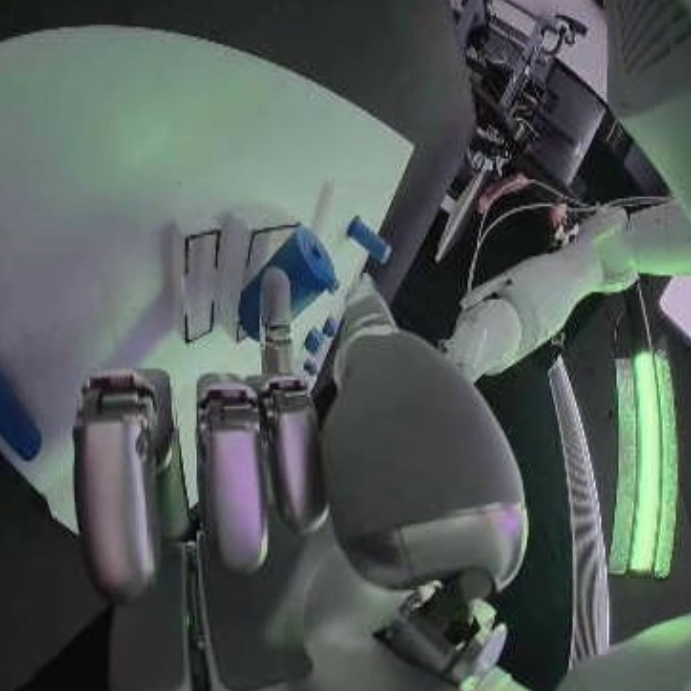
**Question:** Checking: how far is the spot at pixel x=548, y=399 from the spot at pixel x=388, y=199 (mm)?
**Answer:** The distance is about 2960mm.

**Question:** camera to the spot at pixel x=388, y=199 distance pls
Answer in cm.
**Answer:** About 29cm from the camera.

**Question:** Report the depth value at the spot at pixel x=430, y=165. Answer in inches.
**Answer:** Looks like 14in.

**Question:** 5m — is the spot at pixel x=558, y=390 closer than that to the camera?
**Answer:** yep

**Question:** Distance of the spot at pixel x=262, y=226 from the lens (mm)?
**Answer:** Around 126mm.

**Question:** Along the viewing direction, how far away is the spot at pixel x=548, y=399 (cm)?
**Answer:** Looks like 226cm.

